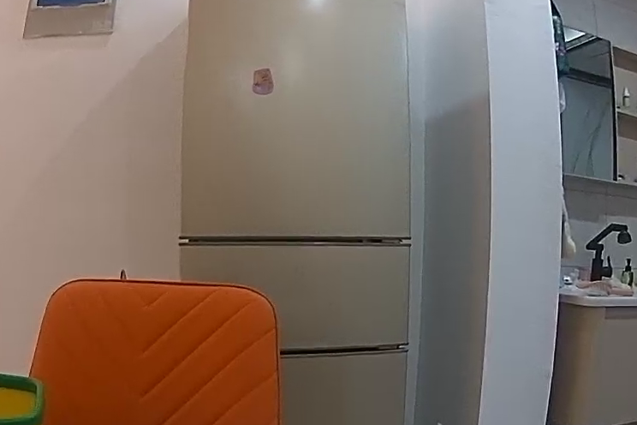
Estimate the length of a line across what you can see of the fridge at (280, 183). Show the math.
True size ≈ 51.0 cm
Edge pixels: (181, 183), (409, 185)
Size in the image = √((409 - 181)² + (185 - 183)²) = 228 px
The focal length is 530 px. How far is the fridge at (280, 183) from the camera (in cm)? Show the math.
Distance = focal length × true size / size in the image = 530 × 51.0 / 228 = 118.6 cm
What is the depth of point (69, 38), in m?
1.457
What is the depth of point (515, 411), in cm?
137.3
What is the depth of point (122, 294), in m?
0.666
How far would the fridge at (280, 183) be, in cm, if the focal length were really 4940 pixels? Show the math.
Distance = focal length × true size / size in the image = 4940 × 51.0 / 228 = 1105.0 cm
